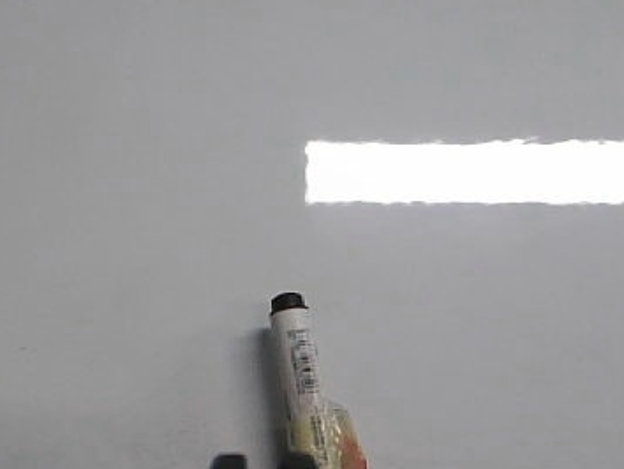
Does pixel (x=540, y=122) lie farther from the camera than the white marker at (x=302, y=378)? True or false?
true

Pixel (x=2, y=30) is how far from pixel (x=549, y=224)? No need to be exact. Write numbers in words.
twenty-six centimetres

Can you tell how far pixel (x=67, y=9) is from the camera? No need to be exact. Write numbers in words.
forty-one centimetres

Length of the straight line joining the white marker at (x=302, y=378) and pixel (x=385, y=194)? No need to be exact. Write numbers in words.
ten centimetres

